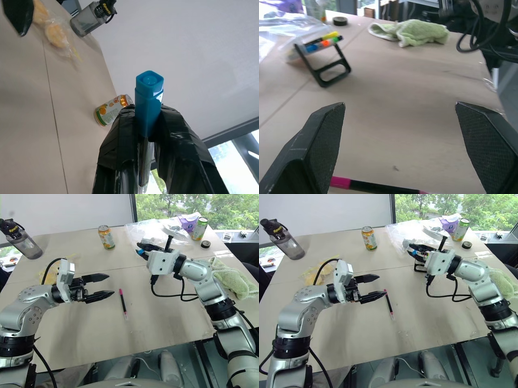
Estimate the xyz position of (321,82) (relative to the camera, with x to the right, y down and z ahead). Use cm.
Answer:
(-12.8, -2.8, 32.6)

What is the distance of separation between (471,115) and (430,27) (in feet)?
1.718

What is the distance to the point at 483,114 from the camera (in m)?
0.074

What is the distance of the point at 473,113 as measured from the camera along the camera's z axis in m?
0.081

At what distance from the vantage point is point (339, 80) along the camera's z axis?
35.3cm

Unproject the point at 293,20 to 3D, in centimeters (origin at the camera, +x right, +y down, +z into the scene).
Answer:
(-32.4, -26.3, 57.3)

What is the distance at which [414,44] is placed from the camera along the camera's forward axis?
0.528m

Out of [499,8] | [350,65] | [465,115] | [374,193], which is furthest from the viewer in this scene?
[350,65]

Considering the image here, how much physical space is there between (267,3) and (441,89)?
73.0 centimetres

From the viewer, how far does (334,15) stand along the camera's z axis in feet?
2.305

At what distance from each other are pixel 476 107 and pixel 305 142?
0.077 m

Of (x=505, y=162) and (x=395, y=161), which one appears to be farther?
(x=395, y=161)

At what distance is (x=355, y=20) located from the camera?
2.288ft

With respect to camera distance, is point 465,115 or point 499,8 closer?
point 465,115

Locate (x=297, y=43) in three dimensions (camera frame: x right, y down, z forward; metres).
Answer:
(-0.179, -0.106, 0.329)

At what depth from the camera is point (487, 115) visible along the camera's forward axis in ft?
0.235

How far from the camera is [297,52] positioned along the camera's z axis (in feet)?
1.129

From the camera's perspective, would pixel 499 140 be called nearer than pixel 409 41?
Yes

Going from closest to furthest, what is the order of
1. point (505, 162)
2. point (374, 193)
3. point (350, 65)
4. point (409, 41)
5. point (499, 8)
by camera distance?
point (505, 162) → point (374, 193) → point (499, 8) → point (350, 65) → point (409, 41)

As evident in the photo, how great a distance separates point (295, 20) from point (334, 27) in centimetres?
12.8

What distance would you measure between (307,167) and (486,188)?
71 mm

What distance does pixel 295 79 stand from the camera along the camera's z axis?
340 millimetres
